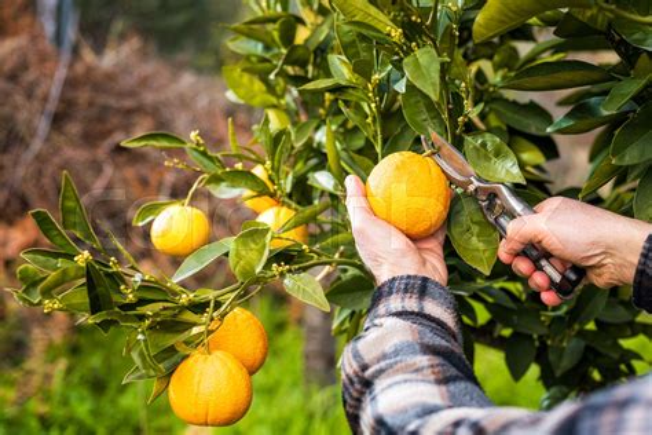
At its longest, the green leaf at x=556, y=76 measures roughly 98 mm.
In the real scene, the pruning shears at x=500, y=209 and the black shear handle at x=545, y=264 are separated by 70 mm, point to point.
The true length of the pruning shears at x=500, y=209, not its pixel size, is 195 mm.
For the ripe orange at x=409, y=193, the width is 78 mm.
